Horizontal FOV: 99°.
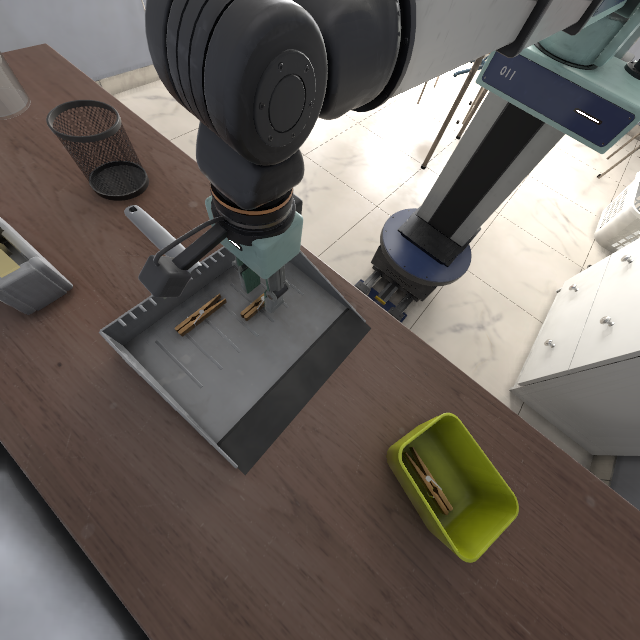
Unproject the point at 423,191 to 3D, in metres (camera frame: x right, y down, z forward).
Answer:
(0.683, -0.847, 1.794)

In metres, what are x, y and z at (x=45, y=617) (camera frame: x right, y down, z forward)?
(-0.202, 0.219, 0.200)

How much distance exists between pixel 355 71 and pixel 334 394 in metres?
0.304

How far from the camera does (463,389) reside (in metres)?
0.374

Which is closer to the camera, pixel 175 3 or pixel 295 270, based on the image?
pixel 175 3

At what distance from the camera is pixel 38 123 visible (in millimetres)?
473

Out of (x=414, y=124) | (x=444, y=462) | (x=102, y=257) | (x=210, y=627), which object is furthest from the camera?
(x=414, y=124)

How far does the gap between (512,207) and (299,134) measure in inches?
88.55

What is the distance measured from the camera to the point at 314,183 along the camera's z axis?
167.7 centimetres

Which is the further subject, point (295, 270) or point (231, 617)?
point (295, 270)

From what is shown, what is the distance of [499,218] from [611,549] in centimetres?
193.5

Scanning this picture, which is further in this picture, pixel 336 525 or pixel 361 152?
pixel 361 152

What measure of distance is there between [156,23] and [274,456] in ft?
1.129

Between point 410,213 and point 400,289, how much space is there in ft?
1.220

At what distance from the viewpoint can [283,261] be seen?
0.852 ft

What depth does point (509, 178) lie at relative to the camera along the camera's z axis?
0.970 m

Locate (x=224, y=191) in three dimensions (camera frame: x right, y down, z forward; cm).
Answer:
(-6.6, -8.9, 18.8)

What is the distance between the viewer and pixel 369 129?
2009 mm

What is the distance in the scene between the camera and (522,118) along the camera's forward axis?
84.8 centimetres

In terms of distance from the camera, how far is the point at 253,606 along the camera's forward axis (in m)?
0.252

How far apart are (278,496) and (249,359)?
15.6 centimetres

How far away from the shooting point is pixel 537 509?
0.323m

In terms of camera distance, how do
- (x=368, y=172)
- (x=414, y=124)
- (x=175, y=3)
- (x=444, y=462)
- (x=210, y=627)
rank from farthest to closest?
(x=414, y=124) > (x=368, y=172) > (x=444, y=462) > (x=210, y=627) > (x=175, y=3)
